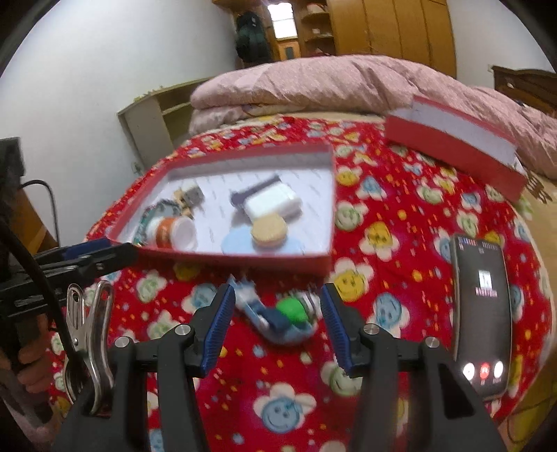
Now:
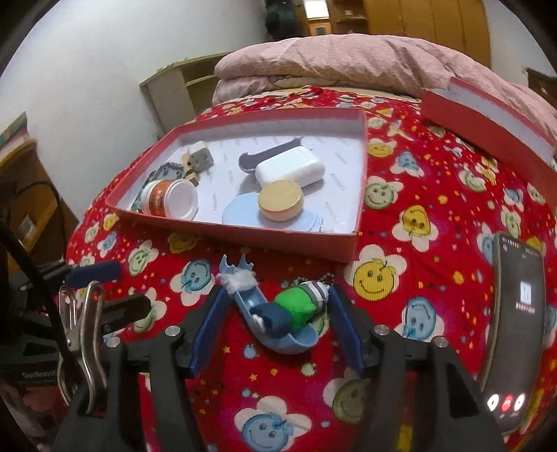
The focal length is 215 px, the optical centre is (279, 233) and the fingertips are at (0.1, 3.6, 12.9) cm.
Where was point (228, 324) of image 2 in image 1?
[238, 330]
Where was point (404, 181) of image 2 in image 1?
[368, 204]
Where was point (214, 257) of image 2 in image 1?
[218, 281]
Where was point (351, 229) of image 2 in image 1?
[326, 248]
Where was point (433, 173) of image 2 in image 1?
[394, 193]
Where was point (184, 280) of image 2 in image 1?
[194, 301]
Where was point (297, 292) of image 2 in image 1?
[291, 301]
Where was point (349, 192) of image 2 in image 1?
[322, 218]
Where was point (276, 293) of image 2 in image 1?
[274, 303]
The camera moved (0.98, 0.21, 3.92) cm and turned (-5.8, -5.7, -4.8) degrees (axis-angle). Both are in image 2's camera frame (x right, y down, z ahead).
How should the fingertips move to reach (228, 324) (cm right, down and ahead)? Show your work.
Same point in image 1: (238, 330)
Lens distortion: small
With the camera's turn undone = (238, 330) rotated by (5.8, 5.7, 4.8) degrees = (254, 301)
Shift in x = 254 − 228 = 26 px
Pixels from centre = 254 − 279 = -25 px
Depth = (focal length × move right − pixels from centre × move ahead) ÷ shift = (215 × 0.98 − (-25) × 3.92) ÷ 26 = (210.7 − (-98)) ÷ 26 = 308.7 ÷ 26 = 11.9 cm
Right of the camera ≈ -3.0 cm
Down from the camera ≈ 5.5 cm
Offset = (right, down, depth) − fingertips = (-3.0, 5.5, 11.9) − (0.1, 3.6, 12.9) = (-3.1, 1.9, -1.0) cm
Between the fingers? maybe
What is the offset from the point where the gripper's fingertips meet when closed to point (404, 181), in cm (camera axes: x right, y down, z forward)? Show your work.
Same point in image 1: (368, 204)
Lens distortion: too large to triangulate
Depth by eye ≈ 16.0 cm
Right of the camera ≈ 10.9 cm
Down from the camera ≈ -4.6 cm
Offset = (right, down, depth) − fingertips = (10.9, -4.6, 16.0) − (0.1, 3.6, 12.9) = (10.8, -8.2, 3.1) cm
Between the fingers? no
